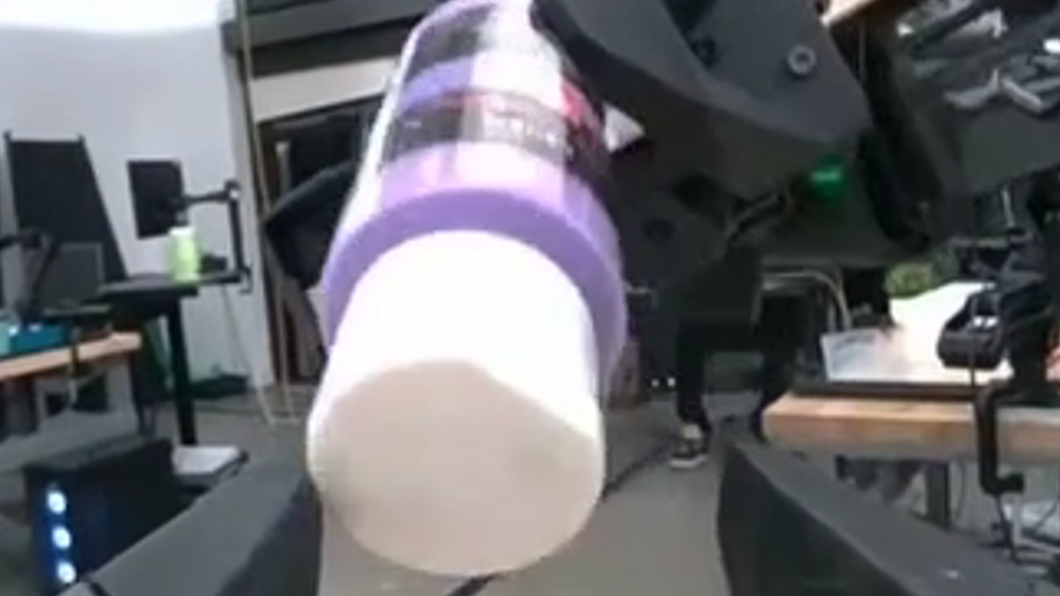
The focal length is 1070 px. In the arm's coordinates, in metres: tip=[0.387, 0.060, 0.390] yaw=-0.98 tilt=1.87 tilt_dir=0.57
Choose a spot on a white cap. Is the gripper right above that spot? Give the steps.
White cap: pixel (462, 413)
Going straight down, the gripper lands at: (539, 502)
Gap right in the image ≈ -0.008 m
Gap up in the image ≈ -0.019 m (measured parallel to the ground, though from here the point appears above the landing spot)
Image right, in the arm's axes = (cos(yaw), sin(yaw)) = (cos(-0.98), sin(-0.98)) = (0.557, -0.830)
Image up, in the arm's axes = (-sin(yaw), cos(yaw)) = (0.830, 0.557)
Move = gap right × image right + gap up × image up = -0.008 × (0.557, -0.830) + (-0.019) × (0.830, 0.557) = (-0.020, -0.004) m
Goal = tip + move = (0.387, 0.060) + (-0.020, -0.004) = (0.367, 0.056) m
Length of the move = √((-0.020)² + (-0.004)²) = 0.02040 m
Lined up (within 0.02 m)? 0.02040 ≥ 0.02, so no
